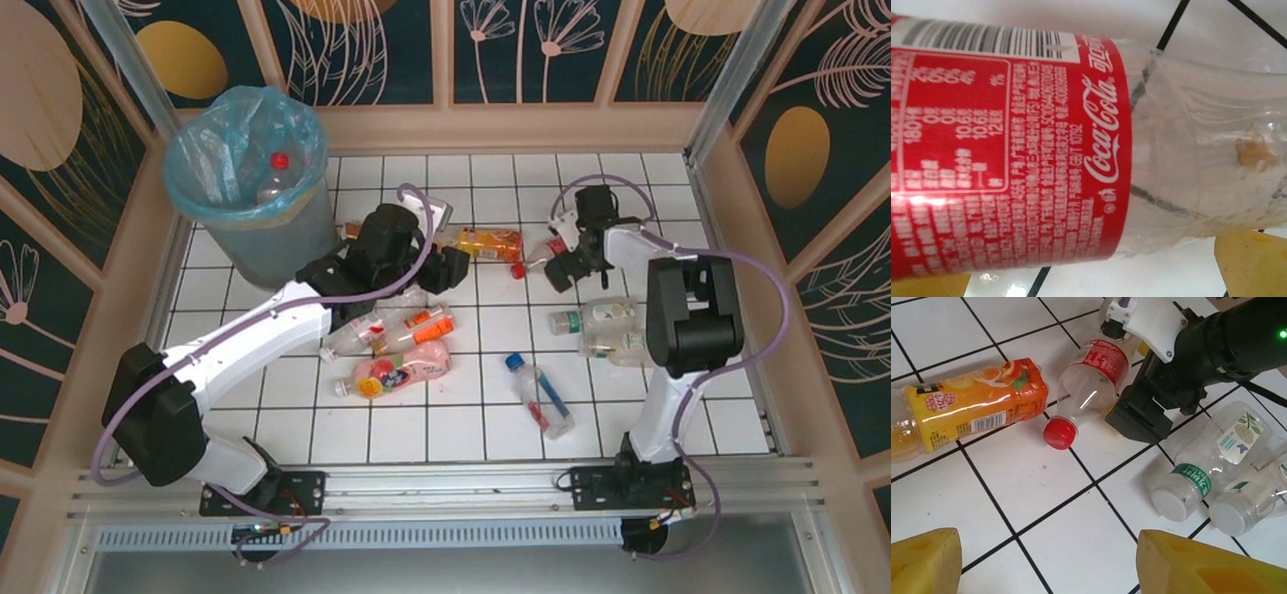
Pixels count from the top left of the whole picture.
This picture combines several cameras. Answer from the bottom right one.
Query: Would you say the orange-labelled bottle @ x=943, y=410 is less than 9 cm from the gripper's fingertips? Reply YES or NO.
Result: NO
